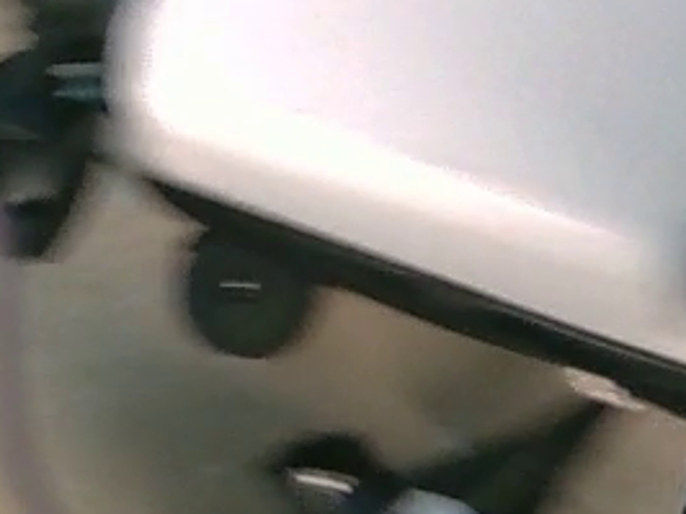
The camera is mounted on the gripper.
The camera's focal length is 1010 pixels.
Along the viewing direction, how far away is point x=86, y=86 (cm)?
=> 30.1
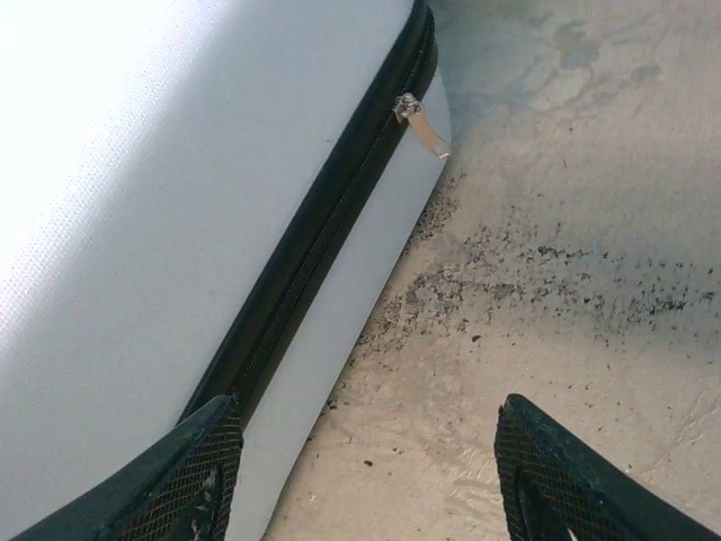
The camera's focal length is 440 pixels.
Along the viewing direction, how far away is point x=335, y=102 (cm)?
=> 19.1
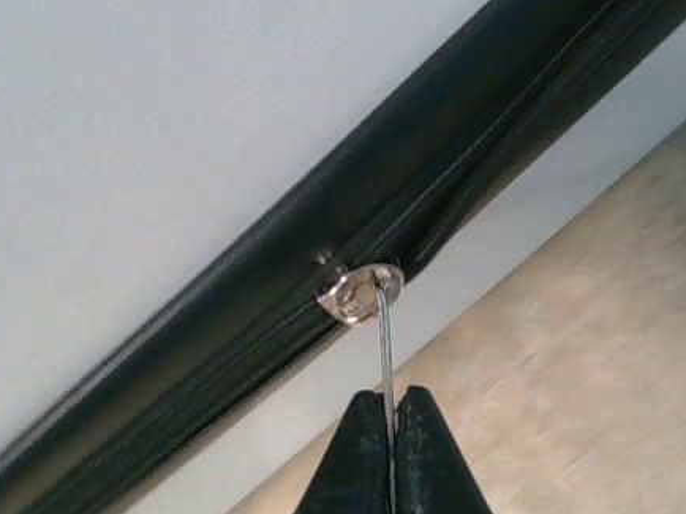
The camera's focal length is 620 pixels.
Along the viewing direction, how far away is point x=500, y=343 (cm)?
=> 19.8
